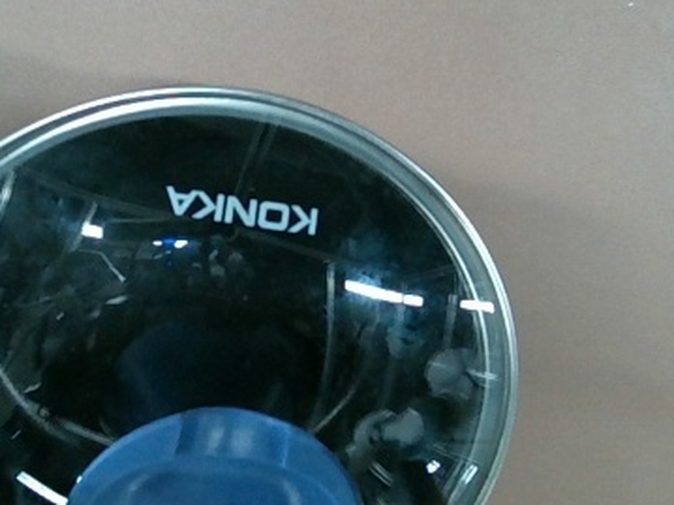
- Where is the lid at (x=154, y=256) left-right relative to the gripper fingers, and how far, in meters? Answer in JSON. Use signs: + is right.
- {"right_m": -0.013}
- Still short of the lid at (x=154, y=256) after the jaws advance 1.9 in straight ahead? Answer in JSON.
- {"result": false}
